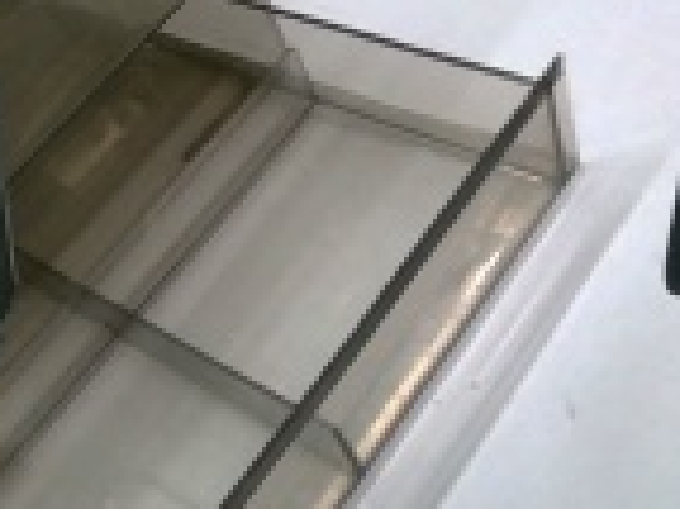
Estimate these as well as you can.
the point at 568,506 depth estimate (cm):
17.0
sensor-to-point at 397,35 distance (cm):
25.3
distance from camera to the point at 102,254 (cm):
22.8
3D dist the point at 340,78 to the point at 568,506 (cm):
11.3
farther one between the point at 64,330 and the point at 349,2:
point at 349,2
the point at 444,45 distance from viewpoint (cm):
24.6
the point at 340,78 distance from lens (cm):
23.9
